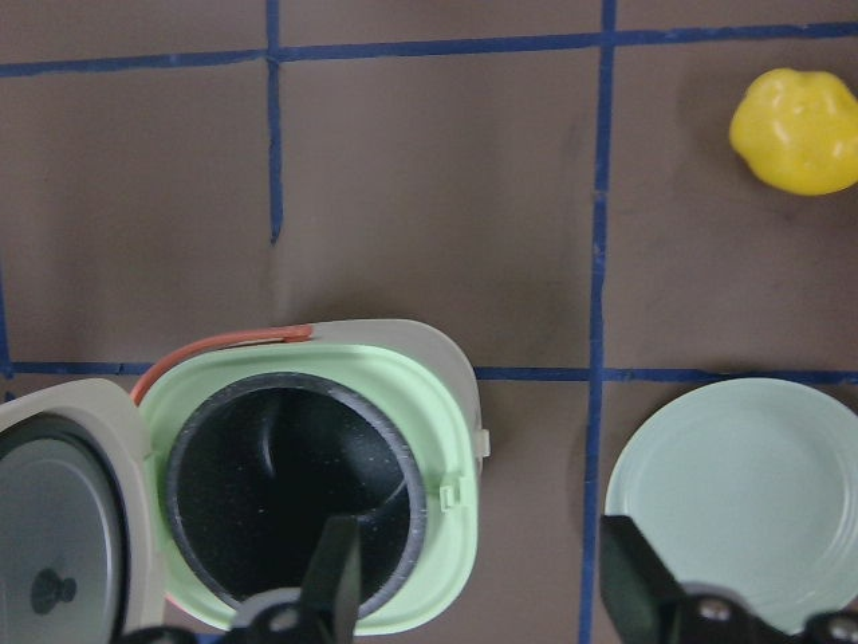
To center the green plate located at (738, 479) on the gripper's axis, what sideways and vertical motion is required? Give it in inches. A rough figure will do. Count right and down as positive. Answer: 8, 3
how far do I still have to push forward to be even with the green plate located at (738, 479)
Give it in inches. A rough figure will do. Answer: 11
